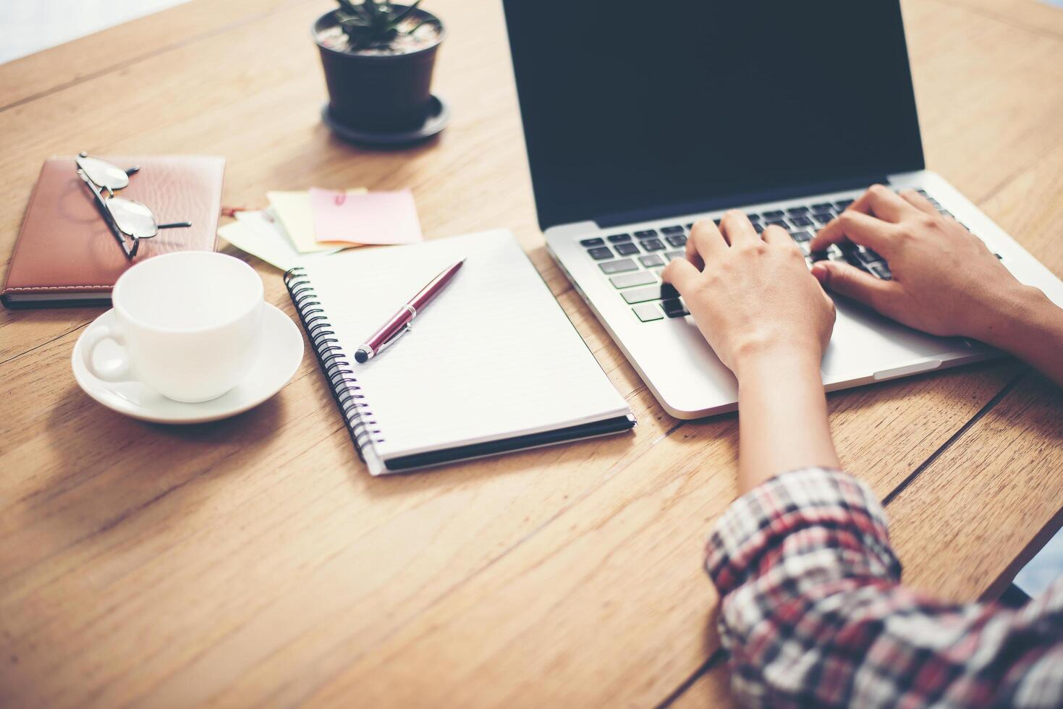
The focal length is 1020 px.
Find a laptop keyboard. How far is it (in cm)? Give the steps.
Position in the image: (668, 244)
Edge pixels: (602, 272), (965, 228)
Apparent size = √((965 - 602)² + (272 - 228)²) = 366 px
True size ≈ 27.7 cm
Depth = focal length × true size / apparent size = 1020 × 27.7 / 366 = 77.2 cm
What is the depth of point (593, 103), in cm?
76.6
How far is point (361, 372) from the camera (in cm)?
65.8
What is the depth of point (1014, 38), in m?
1.181
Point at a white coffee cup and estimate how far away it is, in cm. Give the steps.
Position in the image: (184, 325)
Edge pixels: (86, 364), (260, 294)
Apparent size = √((260 - 86)² + (364 - 294)²) = 188 px
True size ≈ 11.2 cm
Depth = focal length × true size / apparent size = 1020 × 11.2 / 188 = 60.8 cm
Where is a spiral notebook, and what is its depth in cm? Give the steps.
Position in the image: (451, 354)
Edge pixels: (294, 303), (632, 418)
Apparent size = √((632 - 294)² + (418 - 303)²) = 357 px
True size ≈ 23.5 cm
Depth = focal length × true size / apparent size = 1020 × 23.5 / 357 = 67.1 cm
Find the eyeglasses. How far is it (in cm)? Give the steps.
Position in the image: (119, 207)
Edge pixels: (79, 153), (147, 238)
Apparent size = √((147 - 79)² + (238 - 153)²) = 109 px
True size ≈ 7.7 cm
Depth = focal length × true size / apparent size = 1020 × 7.7 / 109 = 72.1 cm
